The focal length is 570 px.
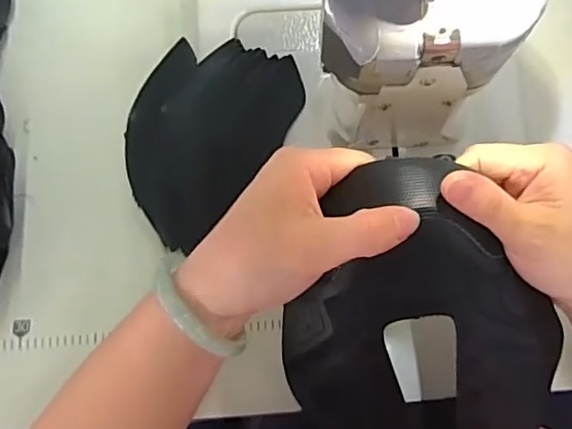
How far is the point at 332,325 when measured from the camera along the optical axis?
30.1 centimetres

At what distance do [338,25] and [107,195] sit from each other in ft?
0.81

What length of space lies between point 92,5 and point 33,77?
0.249 ft

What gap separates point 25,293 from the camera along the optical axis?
16.36 inches

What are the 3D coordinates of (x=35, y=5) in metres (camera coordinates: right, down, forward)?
(-0.202, -0.172, 0.479)

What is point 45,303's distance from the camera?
16.30 inches

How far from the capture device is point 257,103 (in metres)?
0.40

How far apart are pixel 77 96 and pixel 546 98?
0.36 meters

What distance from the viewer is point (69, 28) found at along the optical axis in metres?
0.47

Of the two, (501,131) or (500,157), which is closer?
(500,157)

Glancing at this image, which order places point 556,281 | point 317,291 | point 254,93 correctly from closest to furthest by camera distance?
1. point 556,281
2. point 317,291
3. point 254,93

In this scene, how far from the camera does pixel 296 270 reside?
252mm

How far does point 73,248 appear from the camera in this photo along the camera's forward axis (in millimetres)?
423

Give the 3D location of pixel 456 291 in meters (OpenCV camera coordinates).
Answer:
(0.087, 0.038, 0.281)

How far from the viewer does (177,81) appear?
0.43m

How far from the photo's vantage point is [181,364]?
27.6 centimetres

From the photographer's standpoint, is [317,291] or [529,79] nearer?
[317,291]

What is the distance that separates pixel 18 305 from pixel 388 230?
284 millimetres

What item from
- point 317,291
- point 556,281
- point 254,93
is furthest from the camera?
point 254,93

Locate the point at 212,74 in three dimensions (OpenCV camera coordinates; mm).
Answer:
(-51, -104, 418)

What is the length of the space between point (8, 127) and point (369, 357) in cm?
31.8

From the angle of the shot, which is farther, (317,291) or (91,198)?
(91,198)

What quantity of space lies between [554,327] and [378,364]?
0.11 meters
